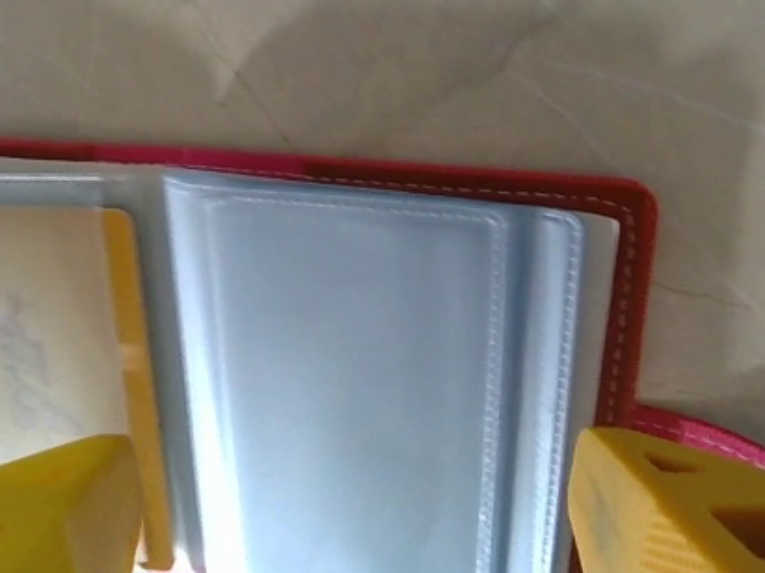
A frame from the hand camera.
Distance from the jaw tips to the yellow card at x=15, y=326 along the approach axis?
5.3 centimeters
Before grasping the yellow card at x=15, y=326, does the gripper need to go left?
Yes
